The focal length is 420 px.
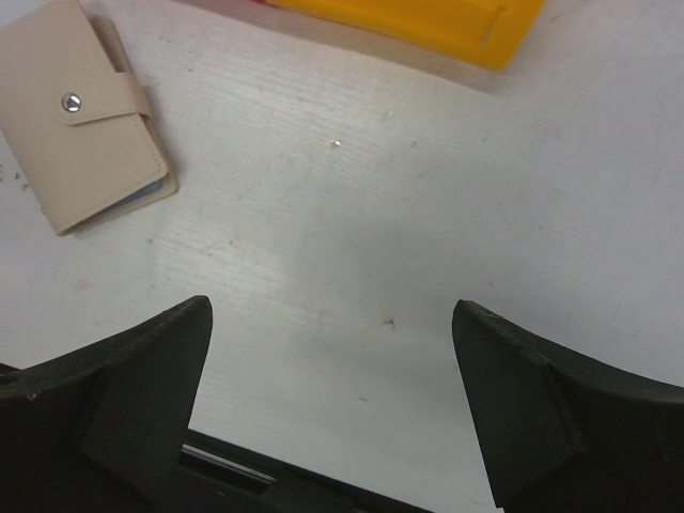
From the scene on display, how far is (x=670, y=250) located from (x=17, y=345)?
1.280 feet

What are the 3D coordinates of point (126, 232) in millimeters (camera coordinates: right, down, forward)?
(-126, -13, 247)

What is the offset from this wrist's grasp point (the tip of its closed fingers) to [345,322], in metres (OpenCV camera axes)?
(0.006, 0.020, 0.097)

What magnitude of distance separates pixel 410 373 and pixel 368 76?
0.170 m

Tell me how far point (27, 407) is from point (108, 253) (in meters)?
0.212

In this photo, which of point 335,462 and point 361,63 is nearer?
point 361,63

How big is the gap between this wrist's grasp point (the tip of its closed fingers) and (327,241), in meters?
0.095

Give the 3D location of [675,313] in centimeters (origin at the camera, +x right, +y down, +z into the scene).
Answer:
(18.8, 3.3, 23.3)

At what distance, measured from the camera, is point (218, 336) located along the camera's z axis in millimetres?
252

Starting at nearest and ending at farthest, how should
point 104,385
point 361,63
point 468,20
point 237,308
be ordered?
1. point 104,385
2. point 468,20
3. point 361,63
4. point 237,308

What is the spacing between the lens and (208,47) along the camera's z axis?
23.0 cm

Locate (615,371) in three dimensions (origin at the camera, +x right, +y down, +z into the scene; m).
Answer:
(0.054, 0.023, 0.082)

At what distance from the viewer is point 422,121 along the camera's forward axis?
228mm

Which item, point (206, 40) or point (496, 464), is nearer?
point (496, 464)

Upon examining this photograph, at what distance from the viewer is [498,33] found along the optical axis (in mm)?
182

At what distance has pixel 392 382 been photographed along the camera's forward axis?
24.9cm

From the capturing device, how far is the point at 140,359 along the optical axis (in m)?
0.095

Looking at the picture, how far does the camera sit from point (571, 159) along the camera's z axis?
225 mm

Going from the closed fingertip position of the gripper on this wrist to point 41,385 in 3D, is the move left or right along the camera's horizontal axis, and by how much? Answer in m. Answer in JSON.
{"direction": "left", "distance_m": 0.047}

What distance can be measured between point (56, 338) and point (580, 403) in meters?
0.289

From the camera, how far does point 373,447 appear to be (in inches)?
10.05

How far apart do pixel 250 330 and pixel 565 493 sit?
0.197 metres

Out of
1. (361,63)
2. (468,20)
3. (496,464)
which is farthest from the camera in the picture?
(361,63)

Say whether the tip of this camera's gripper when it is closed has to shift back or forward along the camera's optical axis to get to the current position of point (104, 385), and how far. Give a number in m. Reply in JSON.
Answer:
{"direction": "back", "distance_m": 0.069}

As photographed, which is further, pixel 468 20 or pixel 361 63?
pixel 361 63

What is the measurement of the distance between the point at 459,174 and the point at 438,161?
0.013m

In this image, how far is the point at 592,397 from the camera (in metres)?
0.069
